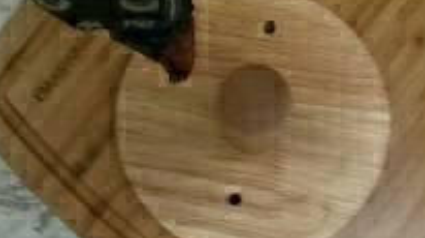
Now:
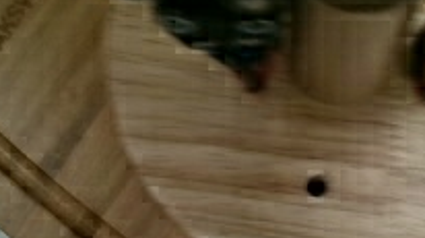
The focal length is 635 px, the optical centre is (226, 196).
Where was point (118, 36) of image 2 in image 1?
[124, 102]
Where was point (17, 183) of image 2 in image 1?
[57, 176]
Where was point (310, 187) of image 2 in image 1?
[231, 199]
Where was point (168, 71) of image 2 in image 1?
[158, 126]
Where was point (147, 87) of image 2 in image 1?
[145, 134]
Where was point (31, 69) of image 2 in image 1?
[70, 106]
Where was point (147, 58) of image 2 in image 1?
[146, 117]
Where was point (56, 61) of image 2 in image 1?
[87, 102]
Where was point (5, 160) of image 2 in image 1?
[50, 162]
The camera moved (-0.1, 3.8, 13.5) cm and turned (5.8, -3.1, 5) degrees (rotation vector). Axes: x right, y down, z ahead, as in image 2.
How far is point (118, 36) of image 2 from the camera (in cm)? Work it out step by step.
In image 1: (124, 102)
Lens distortion: small
With the camera's turn undone = (124, 102) rotated by (-5.8, 3.1, -5) degrees = (155, 175)
Disparity in y = 175 - 36 = 139 px
Pixels from centre = 175 - 196 = -21 px
Depth = (focal length * move down - pixels from centre * move ahead) / disparity = (635 * 3.8 - (-21) * 13.5) / 139 = (2413 - (-283.5)) / 139 = 2696.5 / 139 = 19.4 cm
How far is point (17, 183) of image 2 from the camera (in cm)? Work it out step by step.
In image 1: (57, 176)
Lens distortion: small
With the camera's turn undone = (57, 176) rotated by (-5.8, 3.1, -5) degrees = (95, 253)
Disparity in x = 95 - 17 = 78 px
Pixels from centre = 95 - 226 = -131 px
Depth = (focal length * move right - pixels from centre * move ahead) / disparity = (635 * (-0.1) - (-131) * 13.5) / 78 = (-63.5 - (-1768.5)) / 78 = 1705 / 78 = 21.9 cm
